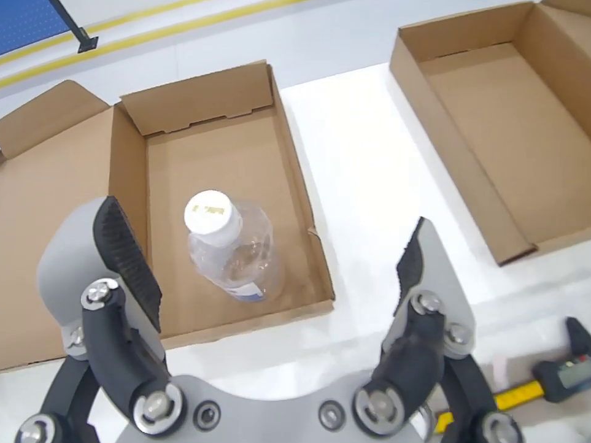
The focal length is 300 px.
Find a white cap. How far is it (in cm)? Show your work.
Position in the image: (212, 216)
Edge pixels: (195, 195), (230, 243)
Apparent size = √((230 - 195)² + (243 - 195)²) = 59 px
True size ≈ 3.6 cm
Distance from the camera = focal length · true size / apparent size = 300 · 3.6 / 59 = 18.3 cm
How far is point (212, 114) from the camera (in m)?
0.421
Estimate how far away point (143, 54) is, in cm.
184.5
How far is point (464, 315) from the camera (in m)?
0.087
